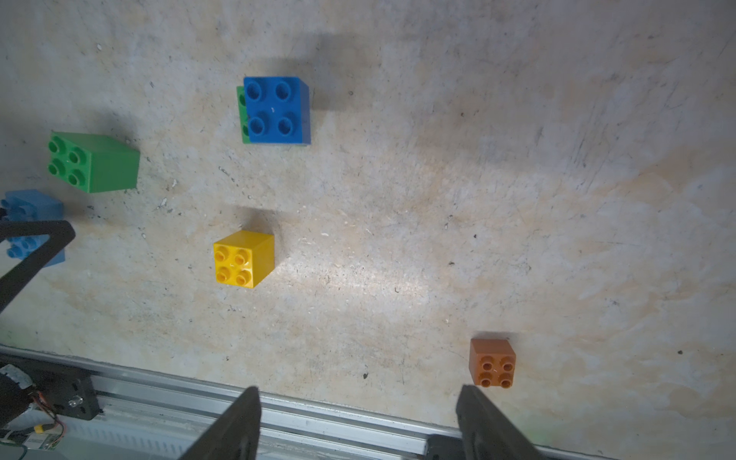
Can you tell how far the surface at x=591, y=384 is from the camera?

Approximately 23.4 cm.

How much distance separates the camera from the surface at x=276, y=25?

Roughly 18.4 cm.

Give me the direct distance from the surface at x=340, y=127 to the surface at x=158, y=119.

I'd say 15.6 cm.

